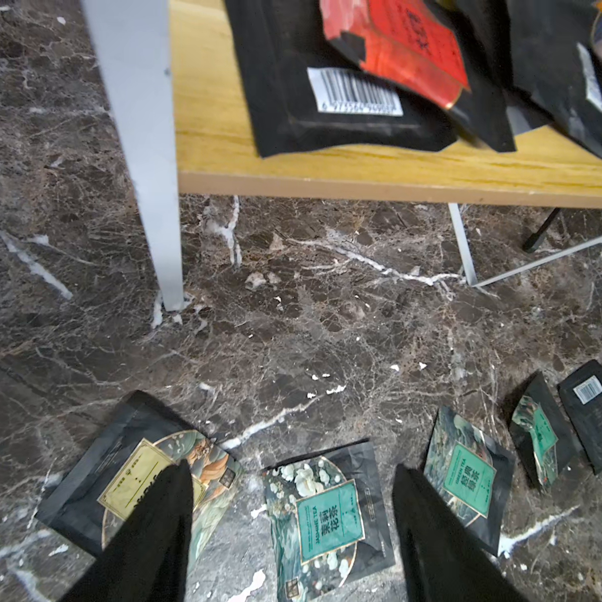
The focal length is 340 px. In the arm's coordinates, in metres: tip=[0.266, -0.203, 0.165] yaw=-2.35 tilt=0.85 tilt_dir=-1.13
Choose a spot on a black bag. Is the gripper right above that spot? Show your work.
Black bag: at (328, 120)
Going straight down, the gripper lands at: (227, 440)
Offset right in the picture ≈ 0.001 m
Offset up in the picture ≈ 0.104 m
Picture right, in the arm's axes = (cos(yaw), sin(yaw)) = (cos(-2.35), sin(-2.35)) = (-0.703, -0.711)
Picture up, in the arm's axes = (-sin(yaw), cos(yaw)) = (0.711, -0.703)
Move = offset right × picture right + offset up × picture up = 0.001 × (-0.703, -0.711) + 0.104 × (0.711, -0.703) = (0.073, -0.074) m
Target = tip + move = (0.266, -0.203) + (0.073, -0.074) = (0.339, -0.277) m
Distance to move = √(0.073² + (-0.074)²) = 0.104 m
Lined up (within 0.02 m)? 0.104 ≥ 0.02, so no
